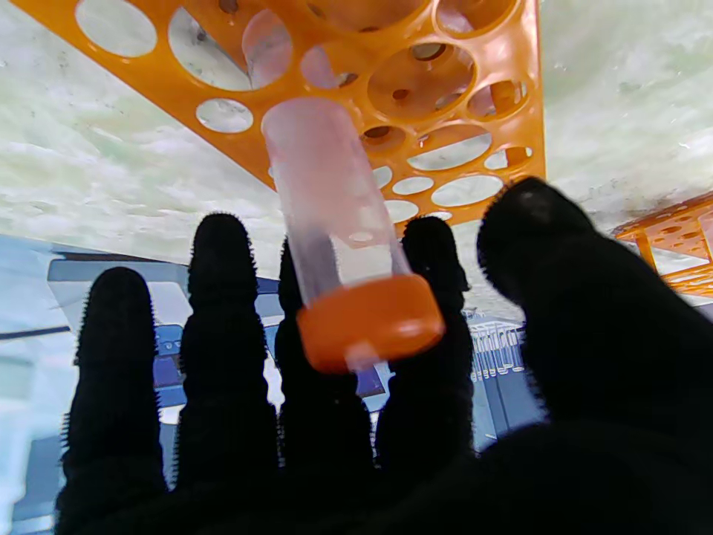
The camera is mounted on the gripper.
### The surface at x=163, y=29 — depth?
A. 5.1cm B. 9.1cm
B

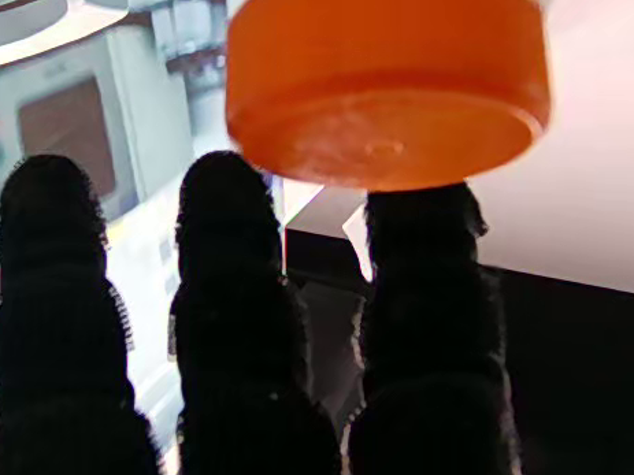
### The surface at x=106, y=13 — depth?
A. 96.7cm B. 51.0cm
A

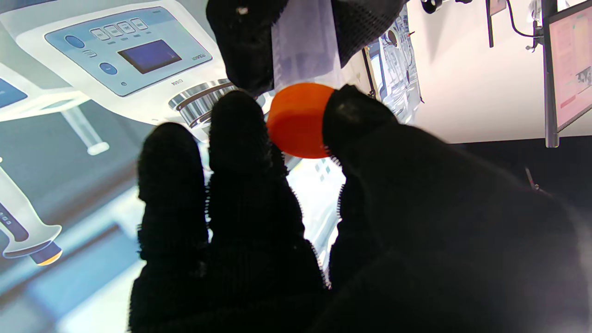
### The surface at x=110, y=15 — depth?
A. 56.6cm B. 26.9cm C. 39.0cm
A

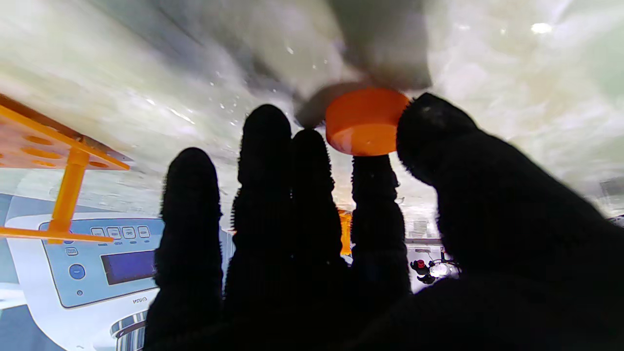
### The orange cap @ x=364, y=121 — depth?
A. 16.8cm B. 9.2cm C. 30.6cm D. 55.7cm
B

